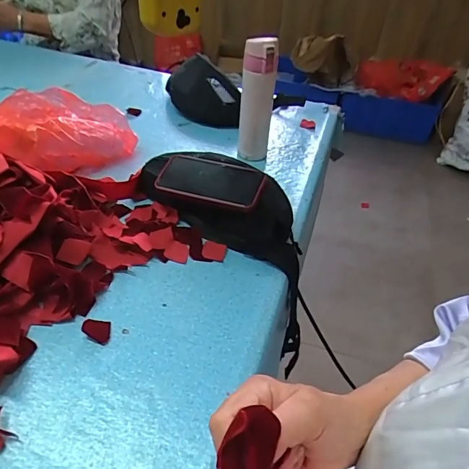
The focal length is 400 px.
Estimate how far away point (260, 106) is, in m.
0.702
